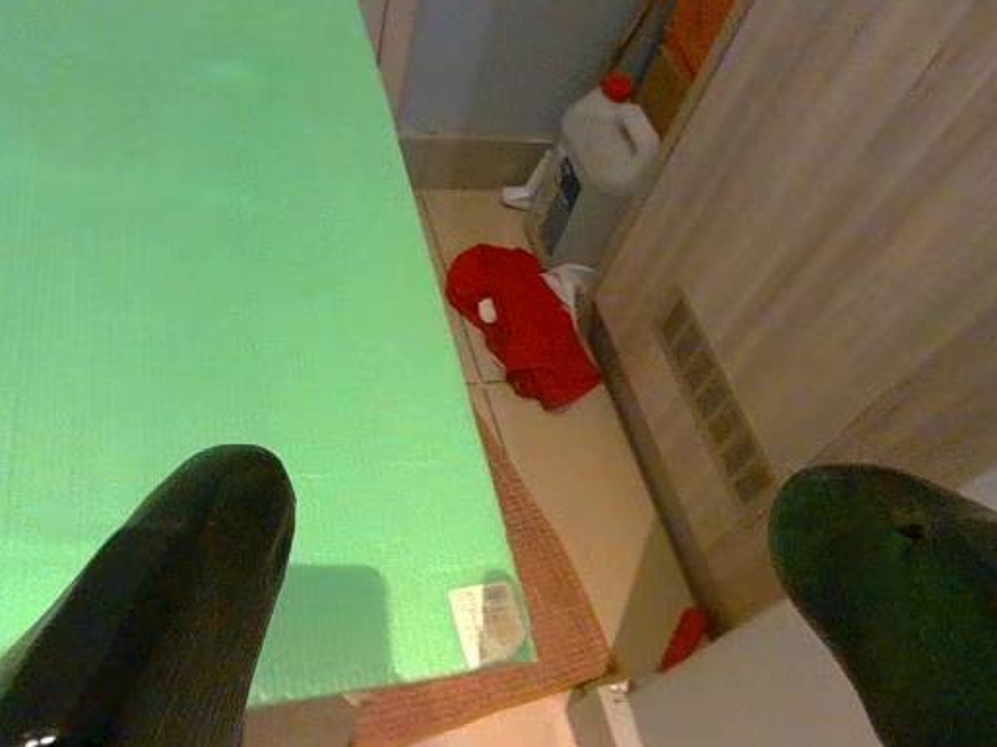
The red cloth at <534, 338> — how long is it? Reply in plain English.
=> Roughly 24.3cm.
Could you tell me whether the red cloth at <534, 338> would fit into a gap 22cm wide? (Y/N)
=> Y
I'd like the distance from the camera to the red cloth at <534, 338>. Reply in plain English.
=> About 98.5cm.
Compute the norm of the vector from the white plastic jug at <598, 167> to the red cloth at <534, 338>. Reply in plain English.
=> 21.9cm
